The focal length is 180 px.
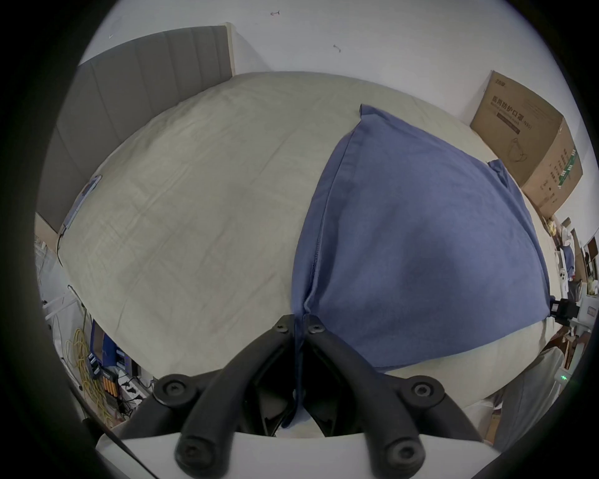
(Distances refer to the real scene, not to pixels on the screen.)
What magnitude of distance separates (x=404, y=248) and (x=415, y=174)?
150 mm

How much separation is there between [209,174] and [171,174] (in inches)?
2.74

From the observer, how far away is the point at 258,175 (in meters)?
0.190

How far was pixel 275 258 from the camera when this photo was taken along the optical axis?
14.1 cm

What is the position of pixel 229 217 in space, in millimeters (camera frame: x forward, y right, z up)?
(160, -68, 21)

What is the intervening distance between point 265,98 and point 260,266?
0.438 metres

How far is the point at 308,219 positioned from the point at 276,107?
306 mm

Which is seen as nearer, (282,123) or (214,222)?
(214,222)

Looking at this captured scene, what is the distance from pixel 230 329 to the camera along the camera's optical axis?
11.3 cm

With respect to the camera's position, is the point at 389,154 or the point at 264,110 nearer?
the point at 389,154

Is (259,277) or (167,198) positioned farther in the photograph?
(167,198)

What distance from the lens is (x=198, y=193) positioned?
0.579 feet

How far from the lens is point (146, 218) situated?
6.23 inches

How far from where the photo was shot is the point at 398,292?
0.153 m

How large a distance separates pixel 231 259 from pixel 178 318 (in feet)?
0.225

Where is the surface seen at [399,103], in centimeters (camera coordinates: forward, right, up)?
(42.9, 34.8, 47.6)

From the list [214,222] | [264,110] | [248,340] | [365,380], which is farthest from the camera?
[264,110]

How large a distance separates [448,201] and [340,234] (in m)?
0.213

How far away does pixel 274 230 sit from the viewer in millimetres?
155

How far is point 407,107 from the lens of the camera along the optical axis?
41.8 cm

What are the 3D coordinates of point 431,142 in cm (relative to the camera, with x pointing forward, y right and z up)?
(29.4, 30.6, 22.8)

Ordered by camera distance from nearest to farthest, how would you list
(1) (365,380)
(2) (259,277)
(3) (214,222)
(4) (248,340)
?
(1) (365,380) → (4) (248,340) → (2) (259,277) → (3) (214,222)

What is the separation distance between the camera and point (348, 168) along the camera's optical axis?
0.736 feet
